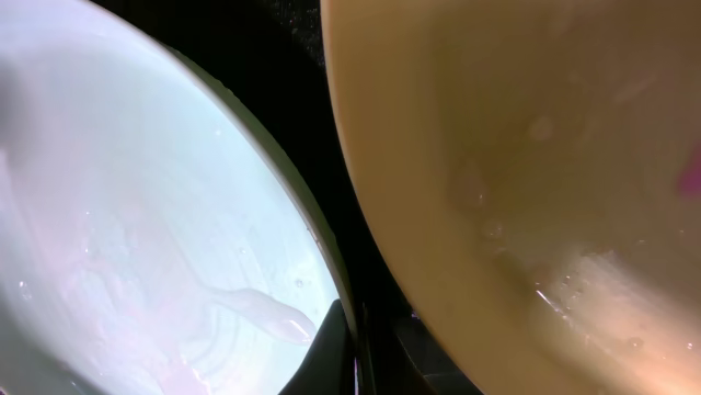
1. I need to know which of the point at x=130, y=64 and the point at x=44, y=140 is farther from the camera.
the point at x=44, y=140
2. Between the point at x=88, y=311 and the point at x=565, y=261, which is further from where the shot was taken?
the point at x=88, y=311
3. Find the depth of the point at x=165, y=313.
0.138 m
4. Depth to the point at x=193, y=188, please.
0.115 m
5. How much distance separates the camera from the point at x=546, y=278?
0.086 m
6. What is the direct line distance between the point at x=546, y=278 and the point at x=193, y=188?
0.105 m
